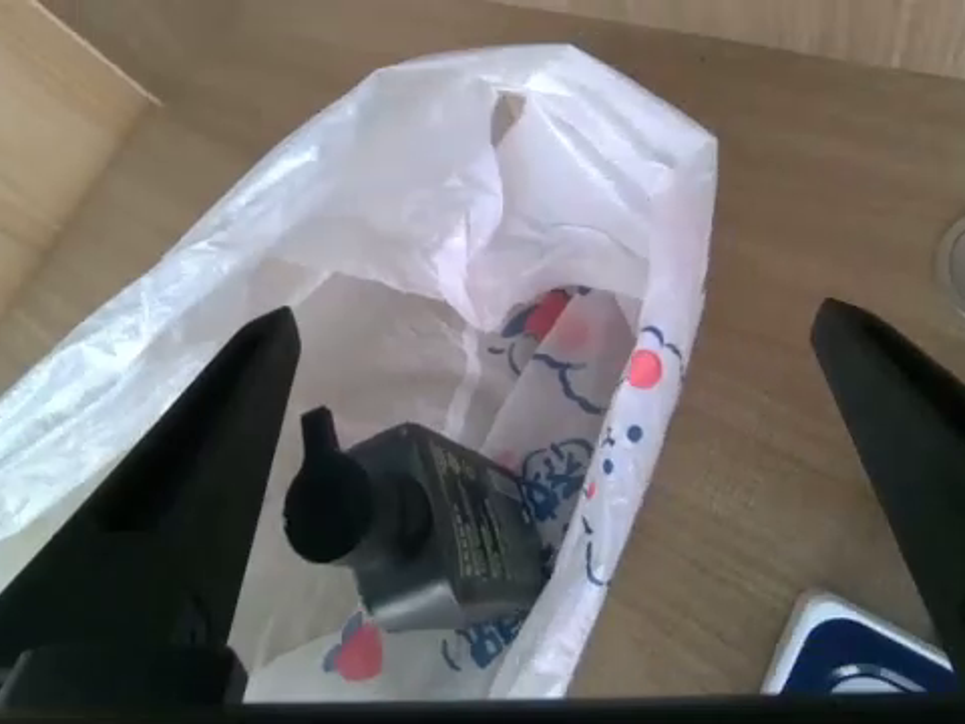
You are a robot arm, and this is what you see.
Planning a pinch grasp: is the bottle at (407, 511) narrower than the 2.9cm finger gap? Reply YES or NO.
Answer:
NO
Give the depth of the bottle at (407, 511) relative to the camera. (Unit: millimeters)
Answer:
About 198mm
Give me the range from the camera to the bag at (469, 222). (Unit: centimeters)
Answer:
About 26.4cm
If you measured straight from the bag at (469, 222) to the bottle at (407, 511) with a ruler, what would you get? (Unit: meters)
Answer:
About 0.122m
